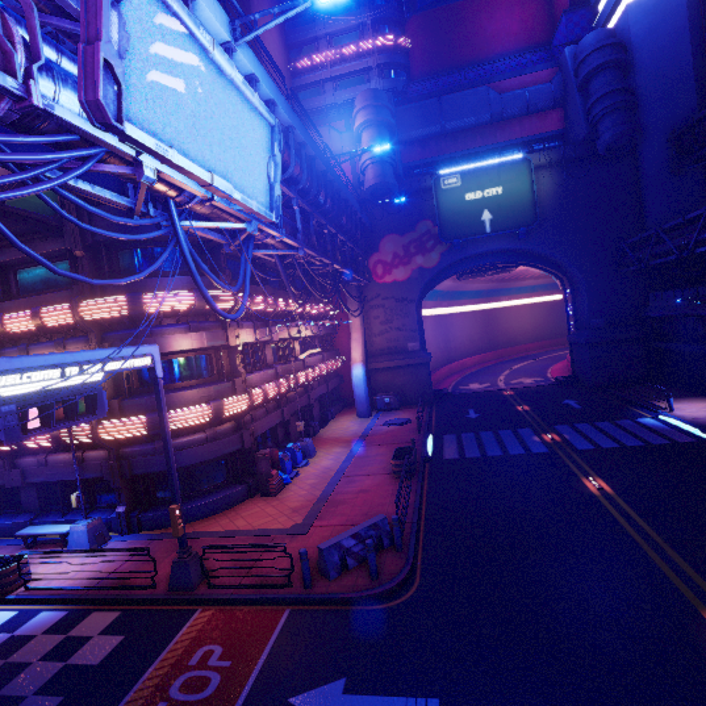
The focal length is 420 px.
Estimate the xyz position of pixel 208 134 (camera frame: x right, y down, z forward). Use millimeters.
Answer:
(-3265, -4930, 9430)

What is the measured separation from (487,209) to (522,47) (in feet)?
72.3

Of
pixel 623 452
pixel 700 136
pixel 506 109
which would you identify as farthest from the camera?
pixel 506 109

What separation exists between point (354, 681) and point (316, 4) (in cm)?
5688

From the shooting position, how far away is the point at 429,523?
14.8 metres

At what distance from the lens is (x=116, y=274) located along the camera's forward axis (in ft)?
56.0

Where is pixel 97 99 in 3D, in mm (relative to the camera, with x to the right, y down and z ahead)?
(-3819, -3801, 6247)

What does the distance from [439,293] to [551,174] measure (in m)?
19.2

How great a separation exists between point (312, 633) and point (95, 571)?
24.9 feet

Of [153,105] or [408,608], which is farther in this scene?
[408,608]

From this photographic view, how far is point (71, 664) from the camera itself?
10.2 m

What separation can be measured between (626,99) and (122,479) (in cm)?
3682

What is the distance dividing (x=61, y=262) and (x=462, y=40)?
4468 cm

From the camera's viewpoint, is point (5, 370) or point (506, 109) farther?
point (506, 109)

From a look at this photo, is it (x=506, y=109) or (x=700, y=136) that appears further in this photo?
(x=506, y=109)

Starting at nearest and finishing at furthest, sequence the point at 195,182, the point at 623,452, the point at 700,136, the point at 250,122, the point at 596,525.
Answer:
the point at 195,182 → the point at 250,122 → the point at 596,525 → the point at 623,452 → the point at 700,136

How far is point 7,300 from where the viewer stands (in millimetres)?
17933

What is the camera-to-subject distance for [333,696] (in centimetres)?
832

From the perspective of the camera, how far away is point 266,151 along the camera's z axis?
41.0 ft

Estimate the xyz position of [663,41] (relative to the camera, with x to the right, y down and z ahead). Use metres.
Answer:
(21.38, -21.49, 28.79)

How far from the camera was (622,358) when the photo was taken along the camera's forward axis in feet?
106

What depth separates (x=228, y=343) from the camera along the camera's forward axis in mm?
18783

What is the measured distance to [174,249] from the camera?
17.9 metres
